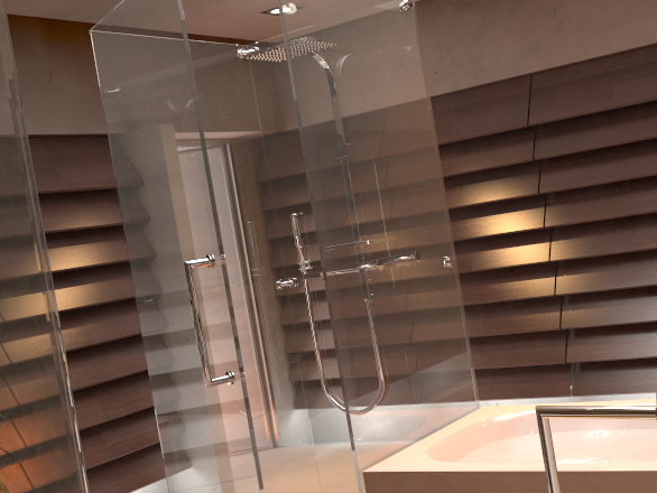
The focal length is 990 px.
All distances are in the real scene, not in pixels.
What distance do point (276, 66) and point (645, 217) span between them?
7.00 ft

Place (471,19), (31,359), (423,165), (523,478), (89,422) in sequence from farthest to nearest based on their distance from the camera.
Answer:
(471,19)
(89,422)
(423,165)
(523,478)
(31,359)

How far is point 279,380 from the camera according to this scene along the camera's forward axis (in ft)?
14.5

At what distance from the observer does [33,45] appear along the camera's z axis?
4.95 m

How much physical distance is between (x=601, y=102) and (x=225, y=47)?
6.67 feet

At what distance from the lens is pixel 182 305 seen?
3404 mm

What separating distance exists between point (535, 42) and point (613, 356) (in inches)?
69.7

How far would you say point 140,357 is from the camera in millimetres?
5186

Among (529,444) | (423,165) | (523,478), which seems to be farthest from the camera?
(423,165)

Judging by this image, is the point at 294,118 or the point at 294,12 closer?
the point at 294,12

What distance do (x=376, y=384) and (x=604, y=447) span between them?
821 mm

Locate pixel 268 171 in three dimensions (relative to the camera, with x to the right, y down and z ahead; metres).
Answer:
(-0.27, -0.34, 4.53)

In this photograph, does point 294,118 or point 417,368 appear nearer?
point 417,368

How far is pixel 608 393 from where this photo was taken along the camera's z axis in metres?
5.29

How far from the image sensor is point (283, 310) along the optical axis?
4.51m

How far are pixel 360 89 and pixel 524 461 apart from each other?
145 centimetres

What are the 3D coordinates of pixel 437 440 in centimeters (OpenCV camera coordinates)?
(40, 70, 357)

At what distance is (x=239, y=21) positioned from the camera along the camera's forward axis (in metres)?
5.39

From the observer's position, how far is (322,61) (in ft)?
11.3

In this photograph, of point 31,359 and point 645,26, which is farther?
point 645,26

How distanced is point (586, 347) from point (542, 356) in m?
0.27

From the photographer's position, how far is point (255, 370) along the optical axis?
169 inches

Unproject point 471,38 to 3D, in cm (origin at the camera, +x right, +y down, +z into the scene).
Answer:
(81, -119, 563)
